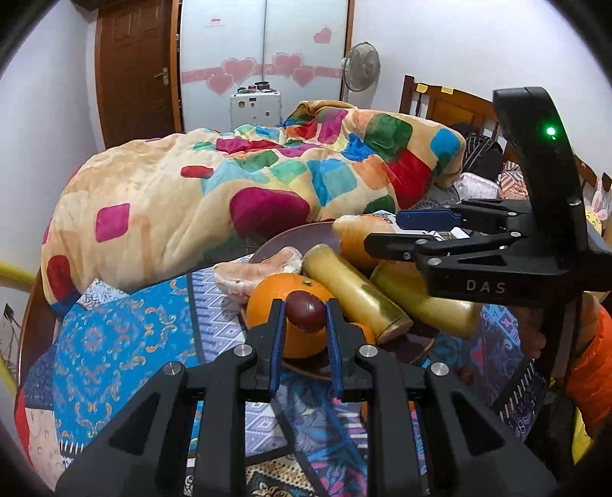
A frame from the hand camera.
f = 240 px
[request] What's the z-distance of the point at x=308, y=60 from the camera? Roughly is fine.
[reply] 1.56 m
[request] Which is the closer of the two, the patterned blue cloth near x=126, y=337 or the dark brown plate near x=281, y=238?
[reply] the patterned blue cloth
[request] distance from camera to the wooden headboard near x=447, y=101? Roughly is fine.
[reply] 1.03 m
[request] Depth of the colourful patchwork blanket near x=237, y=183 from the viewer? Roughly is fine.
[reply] 0.40 m
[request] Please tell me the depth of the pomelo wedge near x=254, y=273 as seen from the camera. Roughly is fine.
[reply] 0.20 m
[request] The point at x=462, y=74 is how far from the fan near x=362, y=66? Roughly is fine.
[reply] 0.73 m
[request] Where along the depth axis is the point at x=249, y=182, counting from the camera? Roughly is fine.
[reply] 0.41 m
